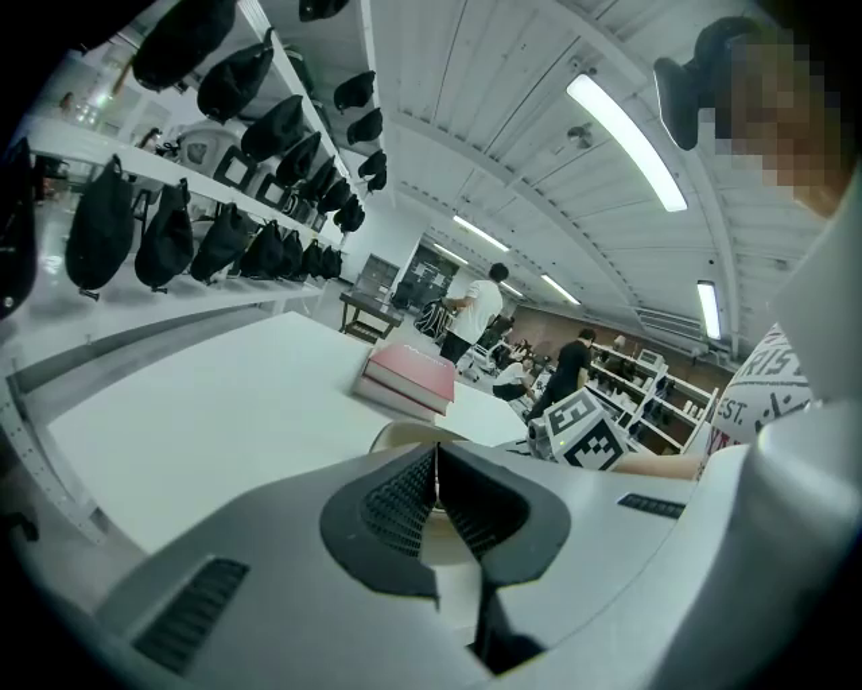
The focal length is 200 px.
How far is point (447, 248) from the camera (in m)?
4.377
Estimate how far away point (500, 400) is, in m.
0.722
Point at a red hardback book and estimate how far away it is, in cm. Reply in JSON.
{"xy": [423, 378], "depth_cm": 38.7}
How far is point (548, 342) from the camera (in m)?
4.395
